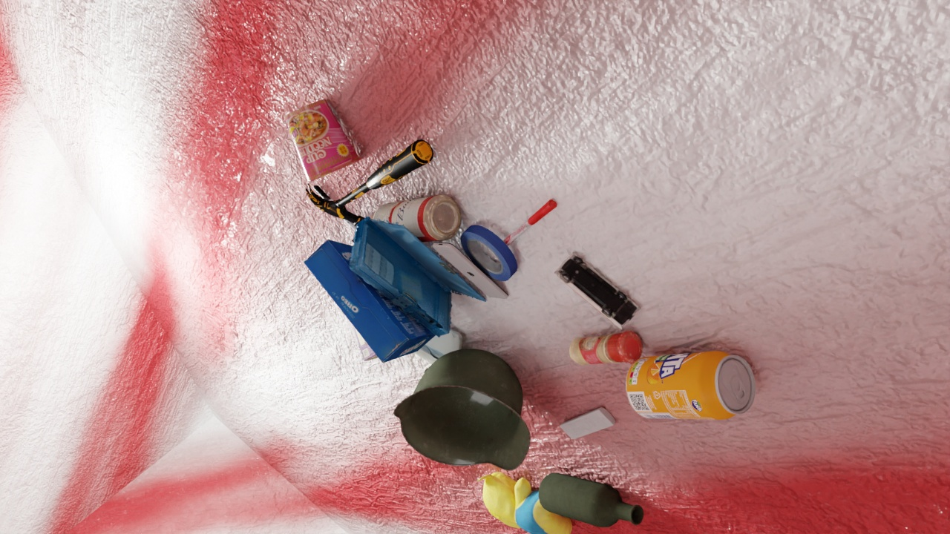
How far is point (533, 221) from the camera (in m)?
0.907
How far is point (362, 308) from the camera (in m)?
1.077
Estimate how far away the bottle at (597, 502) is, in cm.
118.4
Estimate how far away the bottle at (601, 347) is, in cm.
92.9
